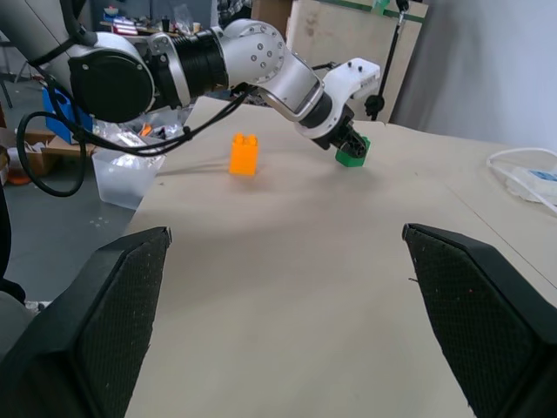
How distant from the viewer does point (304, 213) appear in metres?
0.36

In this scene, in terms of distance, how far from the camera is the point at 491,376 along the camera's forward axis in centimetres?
6.6

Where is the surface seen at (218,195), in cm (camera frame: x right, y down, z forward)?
(-5.6, -1.2, 36.5)

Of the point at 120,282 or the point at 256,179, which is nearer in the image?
the point at 120,282

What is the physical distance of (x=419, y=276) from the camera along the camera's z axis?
97 millimetres

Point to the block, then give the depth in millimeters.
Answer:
(352, 162), 486 millimeters

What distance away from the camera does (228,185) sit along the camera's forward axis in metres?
0.39

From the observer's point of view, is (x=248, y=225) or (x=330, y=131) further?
(x=330, y=131)

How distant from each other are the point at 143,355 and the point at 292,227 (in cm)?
25.8

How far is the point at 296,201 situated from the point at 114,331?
320mm

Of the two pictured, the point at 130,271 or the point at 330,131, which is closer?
the point at 130,271

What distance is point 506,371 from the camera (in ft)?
0.20

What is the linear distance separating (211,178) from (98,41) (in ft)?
0.56

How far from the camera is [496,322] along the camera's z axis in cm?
6.5

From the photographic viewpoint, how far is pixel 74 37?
0.27 metres

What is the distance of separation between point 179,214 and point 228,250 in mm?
67

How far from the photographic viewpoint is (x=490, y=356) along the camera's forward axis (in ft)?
0.22

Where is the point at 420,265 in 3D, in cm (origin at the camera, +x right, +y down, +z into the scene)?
(4.2, 1.6, 9.6)
